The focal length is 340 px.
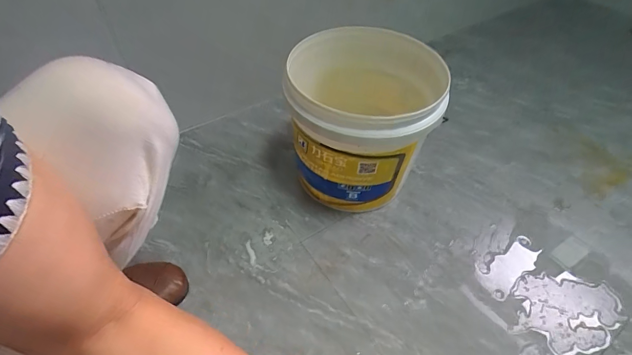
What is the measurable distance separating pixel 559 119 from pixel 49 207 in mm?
990

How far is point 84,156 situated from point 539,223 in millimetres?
714

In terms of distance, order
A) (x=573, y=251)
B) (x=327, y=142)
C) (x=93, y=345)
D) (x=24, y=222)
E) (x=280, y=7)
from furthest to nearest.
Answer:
(x=280, y=7) → (x=573, y=251) → (x=327, y=142) → (x=93, y=345) → (x=24, y=222)

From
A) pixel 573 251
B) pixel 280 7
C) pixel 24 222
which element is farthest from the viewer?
pixel 280 7

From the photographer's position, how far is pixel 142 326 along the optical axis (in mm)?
255

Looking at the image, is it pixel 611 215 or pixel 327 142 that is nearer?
pixel 327 142

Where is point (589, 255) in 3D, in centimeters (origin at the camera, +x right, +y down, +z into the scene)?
(47.9, 13.7, 59.6)

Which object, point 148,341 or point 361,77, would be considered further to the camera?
point 361,77

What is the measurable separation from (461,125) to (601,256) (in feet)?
1.253

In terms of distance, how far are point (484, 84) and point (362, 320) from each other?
0.709 metres

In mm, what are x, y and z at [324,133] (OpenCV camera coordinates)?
(13, -64, 494)

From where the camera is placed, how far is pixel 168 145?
294 mm

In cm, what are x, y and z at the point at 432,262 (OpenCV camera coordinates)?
(20.1, 14.7, 59.1)

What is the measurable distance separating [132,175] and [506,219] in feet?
2.100

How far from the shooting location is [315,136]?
1.692 feet

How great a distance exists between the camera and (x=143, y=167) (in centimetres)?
27.7

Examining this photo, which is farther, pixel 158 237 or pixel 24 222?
pixel 158 237

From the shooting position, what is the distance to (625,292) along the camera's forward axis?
0.563 metres

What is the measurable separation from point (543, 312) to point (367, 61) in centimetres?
51.8

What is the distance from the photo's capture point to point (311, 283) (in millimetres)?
558

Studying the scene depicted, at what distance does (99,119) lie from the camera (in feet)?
0.802

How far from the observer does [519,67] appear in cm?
95.9

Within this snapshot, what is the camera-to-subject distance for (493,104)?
85.4 centimetres
